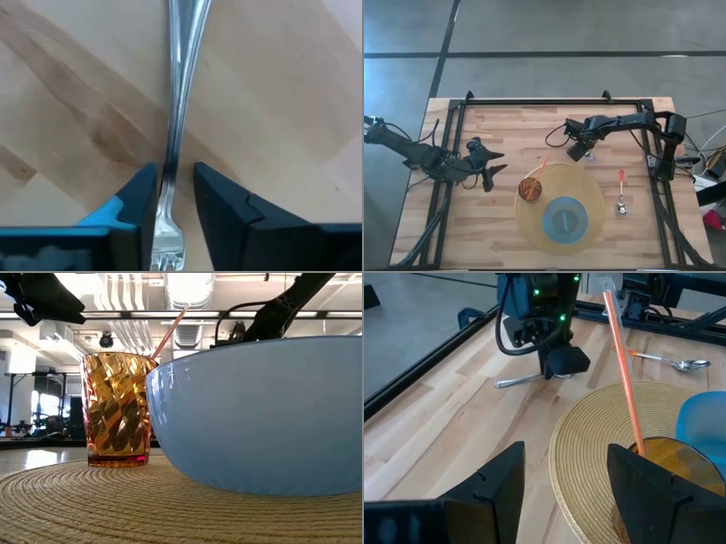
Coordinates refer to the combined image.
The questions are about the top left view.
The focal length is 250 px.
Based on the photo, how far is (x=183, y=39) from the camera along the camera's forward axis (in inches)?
3.77

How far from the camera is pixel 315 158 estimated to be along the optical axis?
0.119 m

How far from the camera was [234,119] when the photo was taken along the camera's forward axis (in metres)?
0.107

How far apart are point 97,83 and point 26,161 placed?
0.147ft

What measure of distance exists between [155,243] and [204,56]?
0.085 meters

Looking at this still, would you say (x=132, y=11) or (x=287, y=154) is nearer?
(x=132, y=11)

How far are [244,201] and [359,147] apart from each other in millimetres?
81

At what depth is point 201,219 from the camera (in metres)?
0.097

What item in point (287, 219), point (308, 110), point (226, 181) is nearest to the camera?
point (287, 219)

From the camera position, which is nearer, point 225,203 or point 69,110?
point 225,203

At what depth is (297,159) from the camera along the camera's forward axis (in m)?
0.117

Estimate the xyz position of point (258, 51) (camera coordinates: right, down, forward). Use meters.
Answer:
(0.031, -0.034, 0.102)

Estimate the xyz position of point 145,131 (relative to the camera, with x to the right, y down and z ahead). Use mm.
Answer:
(-15, -2, 102)

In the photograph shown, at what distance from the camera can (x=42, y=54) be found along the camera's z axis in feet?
0.292

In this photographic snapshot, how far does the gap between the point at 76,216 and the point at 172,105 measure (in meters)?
0.065

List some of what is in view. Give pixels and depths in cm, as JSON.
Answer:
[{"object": "silver fork", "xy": [177, 90], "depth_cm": 10.0}]

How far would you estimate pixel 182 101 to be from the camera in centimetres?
10.1

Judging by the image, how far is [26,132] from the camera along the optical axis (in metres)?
0.095
